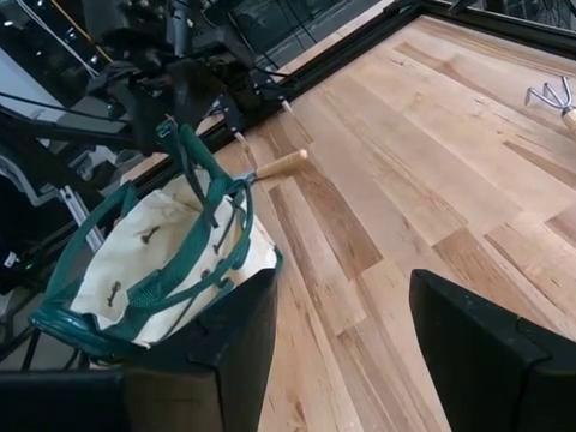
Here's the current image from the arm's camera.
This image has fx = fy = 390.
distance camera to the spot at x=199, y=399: 52mm.
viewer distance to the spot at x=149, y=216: 434mm.
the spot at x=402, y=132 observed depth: 515mm.
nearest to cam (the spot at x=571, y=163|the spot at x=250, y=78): The spot at x=571, y=163.
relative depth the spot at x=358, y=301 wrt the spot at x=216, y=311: 301mm.
